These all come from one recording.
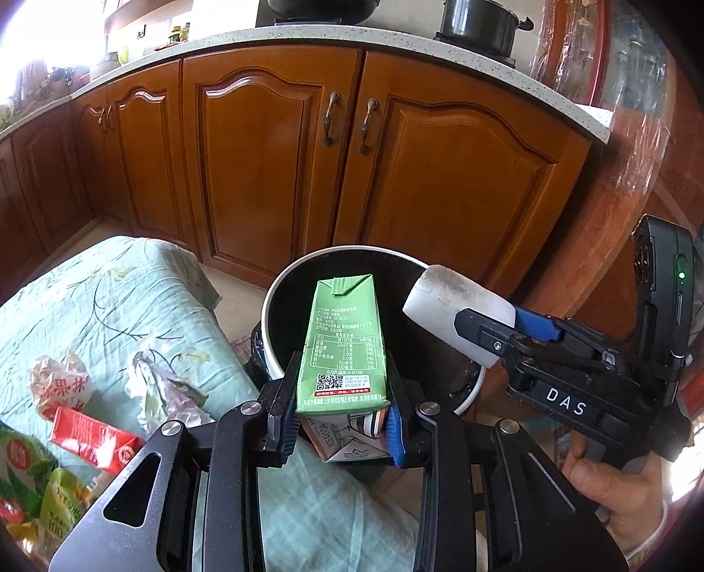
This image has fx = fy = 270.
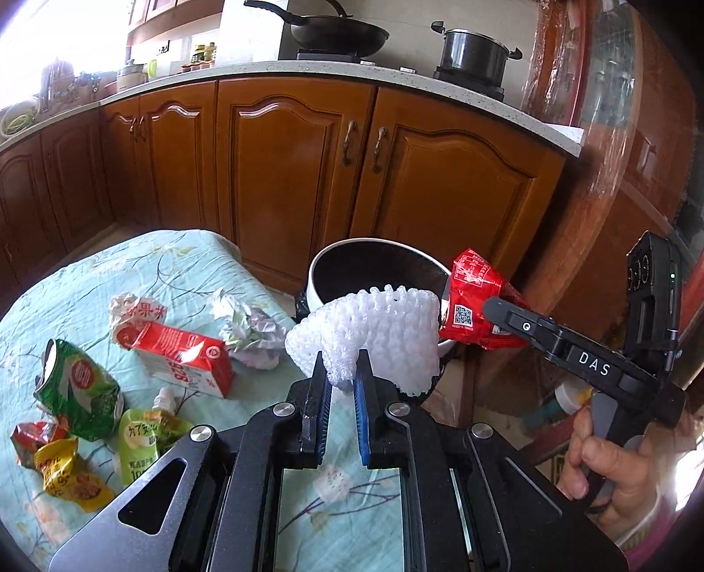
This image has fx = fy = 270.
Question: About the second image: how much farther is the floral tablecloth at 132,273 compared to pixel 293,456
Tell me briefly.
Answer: 9.2 inches behind.

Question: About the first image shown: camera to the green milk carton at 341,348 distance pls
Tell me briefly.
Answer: Maybe 4.2 inches.

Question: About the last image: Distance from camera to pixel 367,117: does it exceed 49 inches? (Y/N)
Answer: N

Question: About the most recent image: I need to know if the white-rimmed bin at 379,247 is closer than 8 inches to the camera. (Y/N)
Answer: N

